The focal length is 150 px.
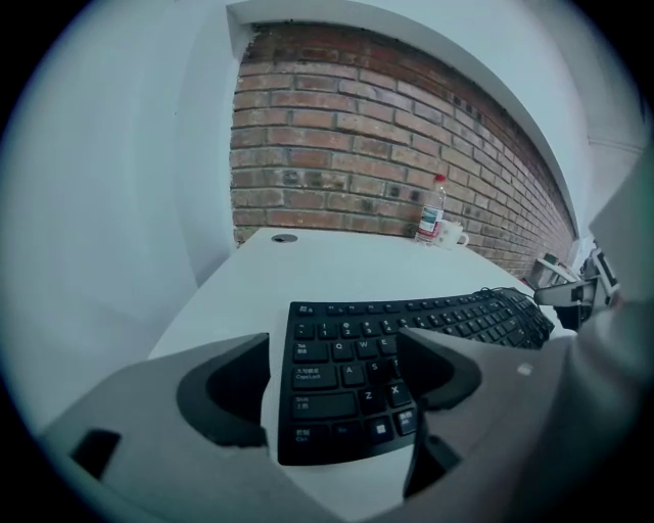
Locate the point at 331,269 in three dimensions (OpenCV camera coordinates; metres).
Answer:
(0.000, 0.015, 0.271)

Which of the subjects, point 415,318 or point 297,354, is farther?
point 415,318

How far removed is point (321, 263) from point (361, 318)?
0.16 meters

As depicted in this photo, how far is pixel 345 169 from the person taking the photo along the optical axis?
0.40 metres

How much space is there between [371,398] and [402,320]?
7.4cm

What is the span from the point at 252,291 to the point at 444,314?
23.5cm

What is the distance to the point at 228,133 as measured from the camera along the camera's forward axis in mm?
312

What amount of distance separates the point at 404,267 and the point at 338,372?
0.27m

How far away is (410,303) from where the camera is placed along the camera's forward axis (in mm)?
156

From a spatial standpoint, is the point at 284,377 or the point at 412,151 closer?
the point at 284,377

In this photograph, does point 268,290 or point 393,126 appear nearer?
point 268,290

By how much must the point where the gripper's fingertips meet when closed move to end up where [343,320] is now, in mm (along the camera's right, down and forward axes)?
(3, 1, 25)

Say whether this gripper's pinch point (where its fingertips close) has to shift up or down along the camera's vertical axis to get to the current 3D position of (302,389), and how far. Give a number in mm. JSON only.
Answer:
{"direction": "down", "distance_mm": 28}

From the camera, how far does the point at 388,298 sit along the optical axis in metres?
0.21

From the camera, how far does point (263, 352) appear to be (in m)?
0.09

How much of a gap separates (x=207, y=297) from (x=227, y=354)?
14.7cm

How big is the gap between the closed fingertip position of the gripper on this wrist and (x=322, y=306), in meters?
0.04

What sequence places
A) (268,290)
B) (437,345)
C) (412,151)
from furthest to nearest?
(412,151)
(268,290)
(437,345)

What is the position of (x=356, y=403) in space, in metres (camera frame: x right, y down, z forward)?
(0.019, 0.109, 0.092)

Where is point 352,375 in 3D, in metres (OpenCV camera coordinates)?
(0.014, 0.077, 0.090)

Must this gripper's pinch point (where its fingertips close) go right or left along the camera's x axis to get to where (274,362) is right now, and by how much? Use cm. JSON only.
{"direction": "left", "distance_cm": 5.7}

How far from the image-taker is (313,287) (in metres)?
0.22

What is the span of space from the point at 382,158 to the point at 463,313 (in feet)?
1.46

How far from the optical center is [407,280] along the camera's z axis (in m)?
0.26

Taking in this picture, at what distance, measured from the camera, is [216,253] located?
379mm

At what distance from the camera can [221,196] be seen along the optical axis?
36.6 cm

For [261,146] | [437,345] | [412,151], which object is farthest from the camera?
[412,151]
